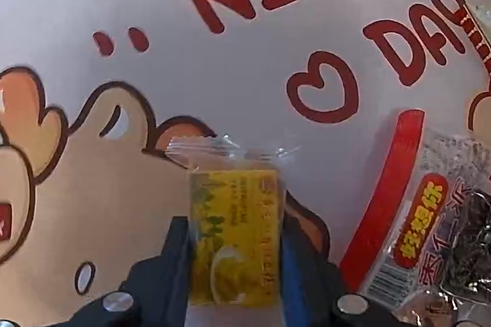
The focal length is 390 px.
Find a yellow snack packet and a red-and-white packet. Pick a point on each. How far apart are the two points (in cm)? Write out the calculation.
Yellow snack packet: at (235, 204), depth ≈ 11.2 cm
Red-and-white packet: at (405, 230), depth ≈ 11.4 cm
Gap across the image ≈ 5.6 cm
Depth gap = 11.4 − 11.2 = 0.2 cm
Straight-line distance = √(gap across the image² + depth gap²) = √(5.6² + 0.2²) = 5.6 cm
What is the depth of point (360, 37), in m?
0.156
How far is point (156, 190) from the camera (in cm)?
13.3
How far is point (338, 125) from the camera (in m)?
0.142
